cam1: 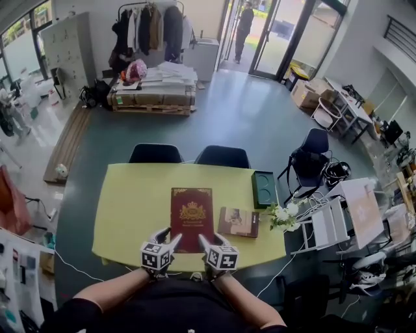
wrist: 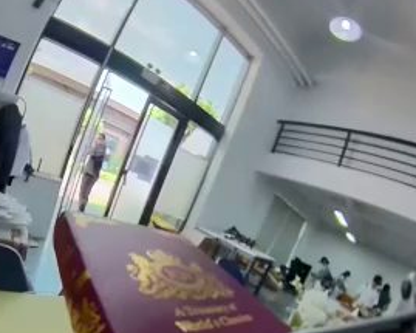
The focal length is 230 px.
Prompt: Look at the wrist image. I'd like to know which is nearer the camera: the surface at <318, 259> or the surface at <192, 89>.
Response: The surface at <192, 89>

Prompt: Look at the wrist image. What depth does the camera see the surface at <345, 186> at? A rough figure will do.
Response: Approx. 4.1 meters

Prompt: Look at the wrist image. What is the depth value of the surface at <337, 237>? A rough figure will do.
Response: Approx. 6.8 meters

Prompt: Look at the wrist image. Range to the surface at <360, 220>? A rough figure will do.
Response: Approx. 5.5 meters

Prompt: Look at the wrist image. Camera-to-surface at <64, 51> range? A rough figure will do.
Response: Approx. 2.8 meters

